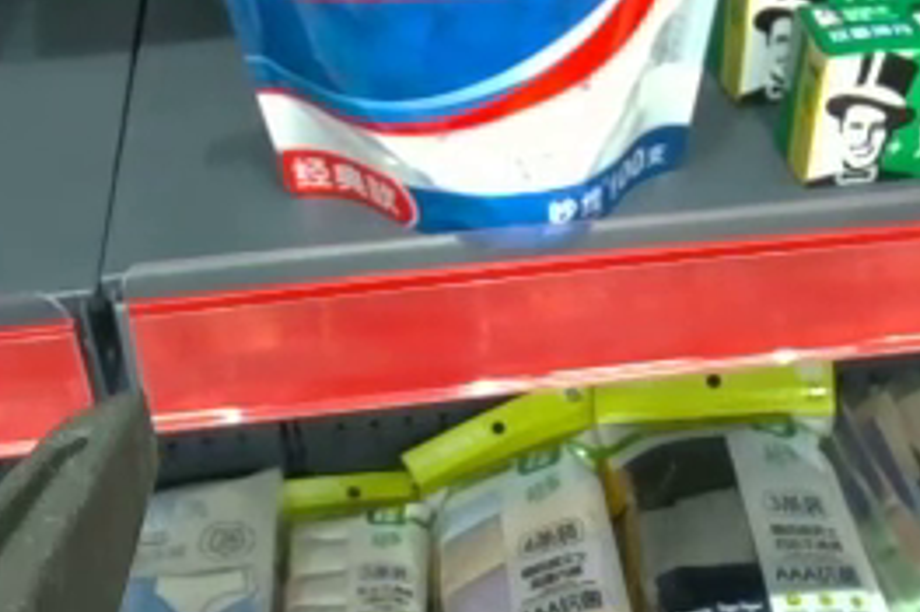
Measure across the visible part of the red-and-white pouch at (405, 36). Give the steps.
Actual size ≈ 12.4 cm
Edge pixels: (236, 36), (704, 36)
Size in the image = 704 − 236 = 468 px
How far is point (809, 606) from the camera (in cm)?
64.5
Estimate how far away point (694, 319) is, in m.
0.340
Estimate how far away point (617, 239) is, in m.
0.330
